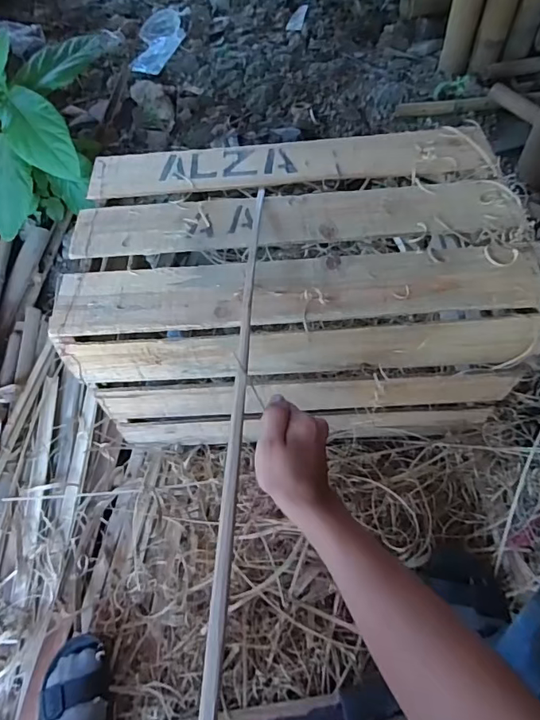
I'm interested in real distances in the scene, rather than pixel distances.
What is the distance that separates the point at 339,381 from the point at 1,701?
638 millimetres

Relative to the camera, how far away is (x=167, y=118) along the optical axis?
1347mm

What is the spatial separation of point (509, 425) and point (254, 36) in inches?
60.69

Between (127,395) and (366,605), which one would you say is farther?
(127,395)

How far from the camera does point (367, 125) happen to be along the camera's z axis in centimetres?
133.1

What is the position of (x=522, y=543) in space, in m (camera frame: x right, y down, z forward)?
(0.347, 0.250, 0.722)

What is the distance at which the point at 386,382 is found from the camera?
0.653 m

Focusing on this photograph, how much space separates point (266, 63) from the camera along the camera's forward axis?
4.832 feet

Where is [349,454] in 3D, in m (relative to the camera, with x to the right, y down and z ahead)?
(0.123, 0.145, 0.789)

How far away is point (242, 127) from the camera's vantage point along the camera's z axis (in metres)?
1.347

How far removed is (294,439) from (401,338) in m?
0.197

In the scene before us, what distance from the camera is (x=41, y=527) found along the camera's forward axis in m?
0.773

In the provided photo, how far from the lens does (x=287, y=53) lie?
1506mm

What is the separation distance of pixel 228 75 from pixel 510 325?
132.6 cm

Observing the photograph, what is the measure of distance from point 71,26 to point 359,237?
1.754 m

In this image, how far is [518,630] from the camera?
51.4cm

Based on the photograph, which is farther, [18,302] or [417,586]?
[18,302]

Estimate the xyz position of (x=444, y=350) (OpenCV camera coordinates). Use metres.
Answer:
(0.204, -0.016, 0.583)

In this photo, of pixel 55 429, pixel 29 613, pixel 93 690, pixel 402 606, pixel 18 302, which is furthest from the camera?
pixel 18 302

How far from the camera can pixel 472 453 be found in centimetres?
78.8

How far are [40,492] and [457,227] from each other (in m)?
0.766

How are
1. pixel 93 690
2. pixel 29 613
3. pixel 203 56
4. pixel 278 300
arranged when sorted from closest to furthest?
pixel 278 300 → pixel 93 690 → pixel 29 613 → pixel 203 56

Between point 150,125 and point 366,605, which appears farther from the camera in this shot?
point 150,125
